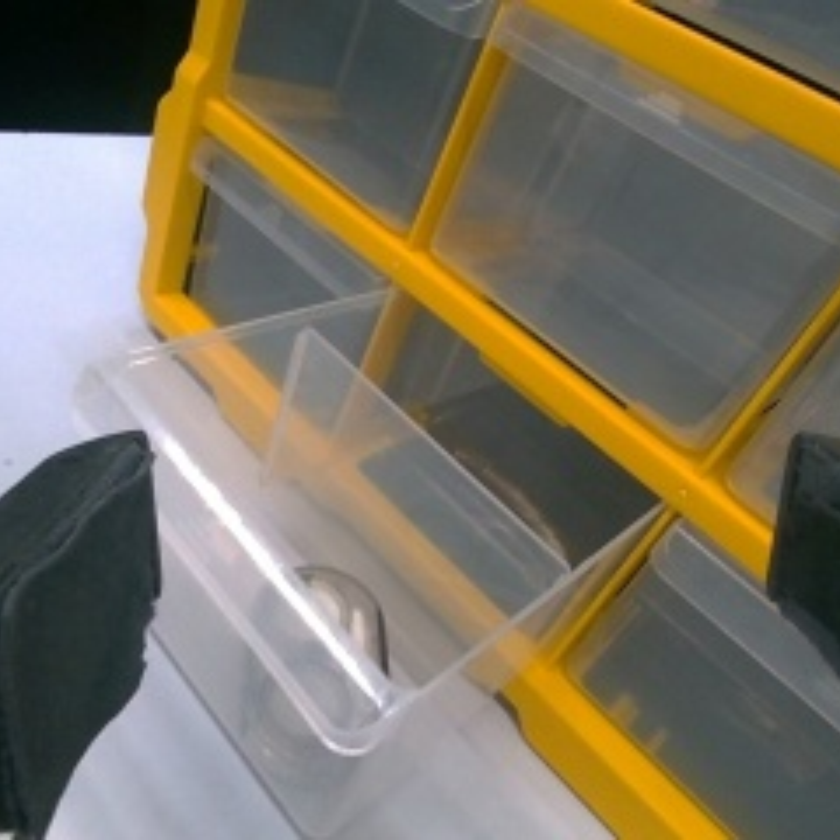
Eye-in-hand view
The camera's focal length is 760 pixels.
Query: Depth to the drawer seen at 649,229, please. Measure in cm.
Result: Approx. 21 cm
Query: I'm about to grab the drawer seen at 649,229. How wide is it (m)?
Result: Approx. 0.11 m
